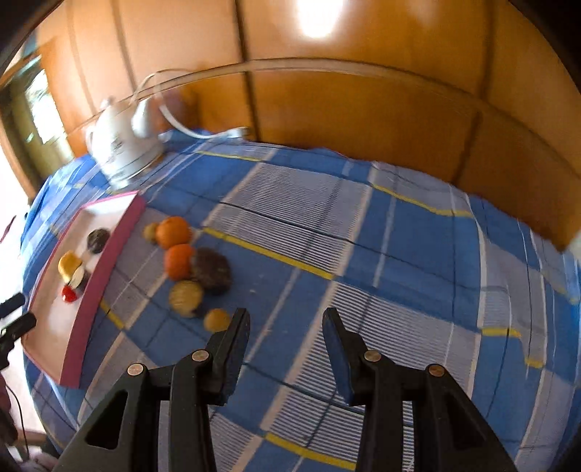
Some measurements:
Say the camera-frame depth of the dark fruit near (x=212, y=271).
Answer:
approximately 0.19 meters
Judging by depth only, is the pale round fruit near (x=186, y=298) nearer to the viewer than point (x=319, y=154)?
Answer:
yes
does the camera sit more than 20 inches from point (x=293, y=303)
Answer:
no
